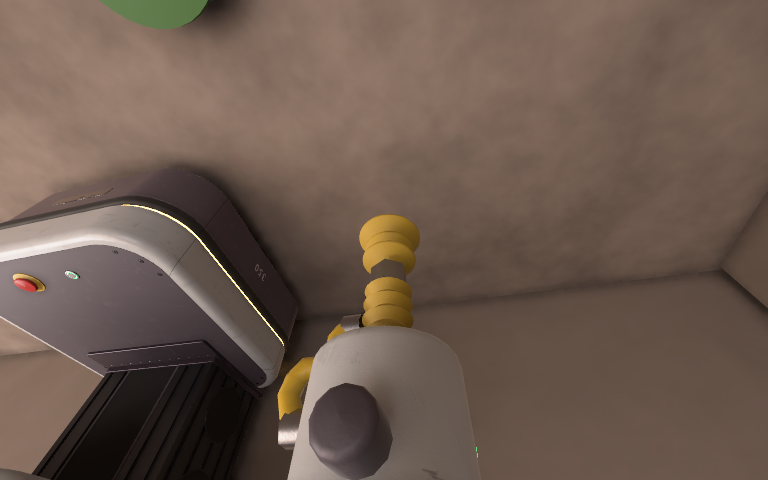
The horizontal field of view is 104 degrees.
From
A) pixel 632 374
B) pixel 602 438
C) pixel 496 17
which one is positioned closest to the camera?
pixel 496 17

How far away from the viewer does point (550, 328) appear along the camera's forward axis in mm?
803

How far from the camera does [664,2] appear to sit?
1.518ft

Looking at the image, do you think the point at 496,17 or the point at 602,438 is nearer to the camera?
the point at 496,17

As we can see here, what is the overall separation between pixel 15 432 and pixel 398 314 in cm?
155.5

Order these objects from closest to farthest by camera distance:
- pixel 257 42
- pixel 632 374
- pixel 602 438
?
pixel 257 42 < pixel 602 438 < pixel 632 374

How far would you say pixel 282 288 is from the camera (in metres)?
0.84

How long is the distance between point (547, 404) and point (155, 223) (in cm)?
86.7

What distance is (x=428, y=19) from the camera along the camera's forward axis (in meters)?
0.48

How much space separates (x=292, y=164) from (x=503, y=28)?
0.46m

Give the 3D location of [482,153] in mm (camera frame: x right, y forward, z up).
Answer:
(204, 627, 179)

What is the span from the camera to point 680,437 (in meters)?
0.58

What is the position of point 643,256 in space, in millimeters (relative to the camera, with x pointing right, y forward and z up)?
(681, 795, -43)

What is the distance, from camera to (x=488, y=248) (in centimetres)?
79.4

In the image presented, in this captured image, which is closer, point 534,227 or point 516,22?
point 516,22

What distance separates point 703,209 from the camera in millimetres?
697

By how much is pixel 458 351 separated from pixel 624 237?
0.51 meters

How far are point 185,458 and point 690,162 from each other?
3.832 ft

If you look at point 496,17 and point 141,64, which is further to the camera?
point 141,64

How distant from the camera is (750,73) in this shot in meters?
0.52

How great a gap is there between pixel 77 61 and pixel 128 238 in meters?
0.35

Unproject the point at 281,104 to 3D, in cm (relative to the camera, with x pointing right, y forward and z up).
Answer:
(-19.5, 57.7, 25.8)

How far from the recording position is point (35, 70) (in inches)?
21.73
